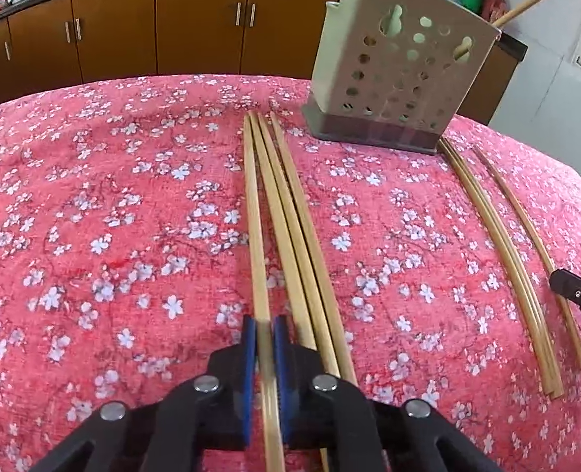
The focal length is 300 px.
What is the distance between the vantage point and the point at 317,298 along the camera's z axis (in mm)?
136

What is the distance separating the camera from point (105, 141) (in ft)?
0.615

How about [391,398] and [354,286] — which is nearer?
[391,398]

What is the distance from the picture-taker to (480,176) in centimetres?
26.3

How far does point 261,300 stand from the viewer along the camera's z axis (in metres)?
0.131

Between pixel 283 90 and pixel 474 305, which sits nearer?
pixel 474 305

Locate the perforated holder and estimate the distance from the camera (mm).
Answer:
(398, 74), 193 mm

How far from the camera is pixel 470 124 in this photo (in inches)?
14.25

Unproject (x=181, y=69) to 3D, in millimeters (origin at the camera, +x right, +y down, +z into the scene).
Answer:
(-467, -753, 1139)

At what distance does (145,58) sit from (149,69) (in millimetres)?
61

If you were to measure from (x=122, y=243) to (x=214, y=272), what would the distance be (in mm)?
52

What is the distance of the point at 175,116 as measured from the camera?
0.217m

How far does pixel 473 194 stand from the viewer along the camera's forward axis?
0.755 ft

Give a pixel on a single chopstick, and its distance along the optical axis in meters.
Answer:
(258,246), 0.149 meters

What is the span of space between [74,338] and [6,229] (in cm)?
9.7

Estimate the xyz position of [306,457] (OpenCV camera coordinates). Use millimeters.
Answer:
(8, 86, 95)

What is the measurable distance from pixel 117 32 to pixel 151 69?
24.9cm

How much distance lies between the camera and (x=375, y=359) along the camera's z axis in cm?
12.6

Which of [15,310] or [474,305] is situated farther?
[474,305]
